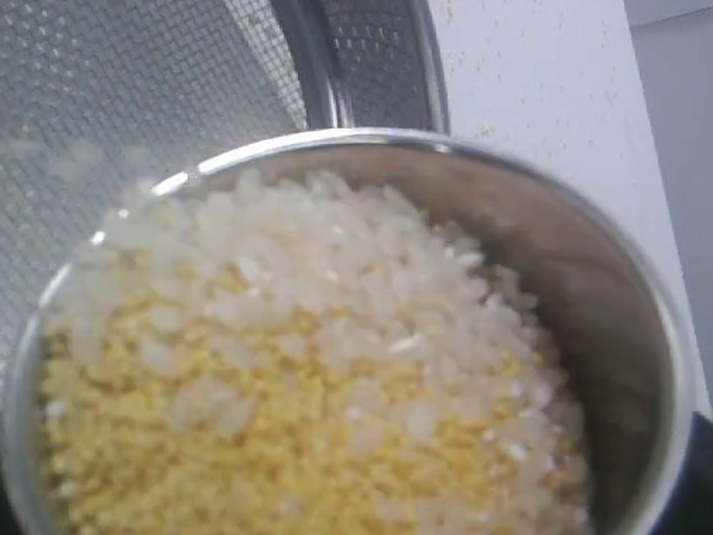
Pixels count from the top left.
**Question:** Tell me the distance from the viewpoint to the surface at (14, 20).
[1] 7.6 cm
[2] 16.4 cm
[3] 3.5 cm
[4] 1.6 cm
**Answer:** [2] 16.4 cm

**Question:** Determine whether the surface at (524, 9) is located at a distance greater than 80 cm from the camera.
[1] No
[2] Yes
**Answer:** [1] No

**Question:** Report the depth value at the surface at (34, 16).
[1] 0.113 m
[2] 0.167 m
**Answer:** [2] 0.167 m

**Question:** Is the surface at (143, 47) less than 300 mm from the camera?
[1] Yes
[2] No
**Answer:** [1] Yes

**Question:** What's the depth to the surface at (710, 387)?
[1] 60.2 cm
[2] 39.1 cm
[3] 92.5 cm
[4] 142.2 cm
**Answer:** [3] 92.5 cm

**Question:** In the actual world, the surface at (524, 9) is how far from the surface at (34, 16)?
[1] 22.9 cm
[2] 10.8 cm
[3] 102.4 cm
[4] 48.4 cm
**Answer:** [1] 22.9 cm

